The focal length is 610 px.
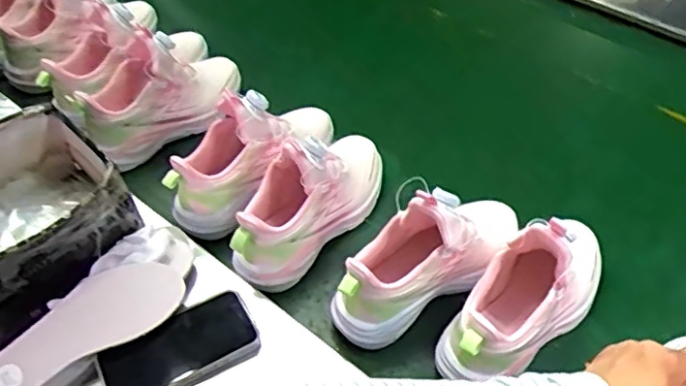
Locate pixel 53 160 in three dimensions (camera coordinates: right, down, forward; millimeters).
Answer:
(-335, -38, 705)

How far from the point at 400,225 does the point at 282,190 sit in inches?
6.50

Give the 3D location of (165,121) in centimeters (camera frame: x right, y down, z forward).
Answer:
(-23.4, -9.4, 80.2)

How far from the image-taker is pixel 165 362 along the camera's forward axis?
1.980 feet

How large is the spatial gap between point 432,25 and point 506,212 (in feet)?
1.386

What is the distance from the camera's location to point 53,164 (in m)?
0.708

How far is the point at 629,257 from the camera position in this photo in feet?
2.407

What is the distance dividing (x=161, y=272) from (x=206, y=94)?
0.969 feet

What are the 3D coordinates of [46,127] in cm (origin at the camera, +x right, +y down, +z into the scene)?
(-33.0, -7.3, 67.7)

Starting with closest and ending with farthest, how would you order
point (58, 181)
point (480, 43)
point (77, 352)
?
point (77, 352) → point (58, 181) → point (480, 43)

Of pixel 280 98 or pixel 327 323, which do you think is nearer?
pixel 327 323

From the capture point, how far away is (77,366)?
57.8cm

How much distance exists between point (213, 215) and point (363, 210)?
7.15 inches

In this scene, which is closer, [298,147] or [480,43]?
[298,147]

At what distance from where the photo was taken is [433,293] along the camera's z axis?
653 millimetres

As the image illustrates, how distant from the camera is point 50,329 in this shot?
57.5 cm

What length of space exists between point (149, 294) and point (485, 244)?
14.02 inches

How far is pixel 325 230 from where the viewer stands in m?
0.699

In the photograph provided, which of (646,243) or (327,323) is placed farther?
(646,243)

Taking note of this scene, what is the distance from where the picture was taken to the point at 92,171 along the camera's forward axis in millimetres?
744

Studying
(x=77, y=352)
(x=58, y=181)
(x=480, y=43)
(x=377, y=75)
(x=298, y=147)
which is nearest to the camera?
(x=77, y=352)

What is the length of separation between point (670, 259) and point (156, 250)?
597 millimetres

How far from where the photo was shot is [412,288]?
60.9cm
